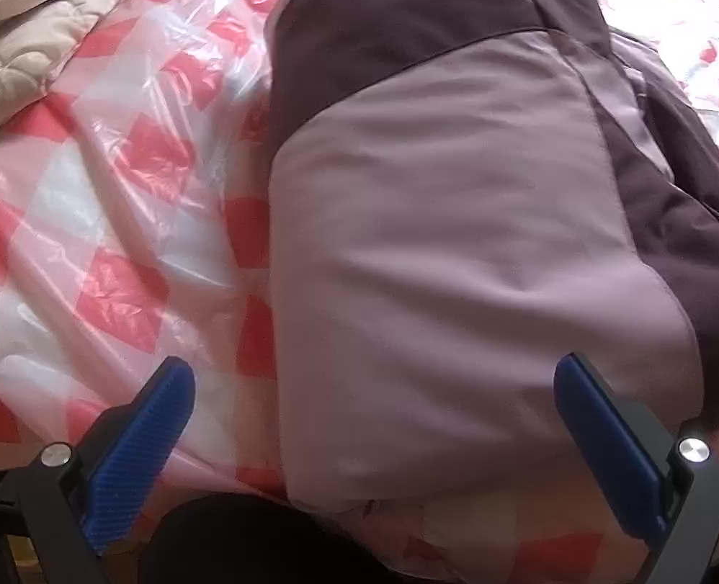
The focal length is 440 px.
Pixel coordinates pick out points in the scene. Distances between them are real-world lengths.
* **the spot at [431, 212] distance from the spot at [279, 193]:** 8.9 cm
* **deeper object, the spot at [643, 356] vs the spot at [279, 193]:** the spot at [279, 193]
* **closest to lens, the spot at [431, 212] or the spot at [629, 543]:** the spot at [431, 212]
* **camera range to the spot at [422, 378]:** 15.7 cm
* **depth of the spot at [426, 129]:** 18.6 cm
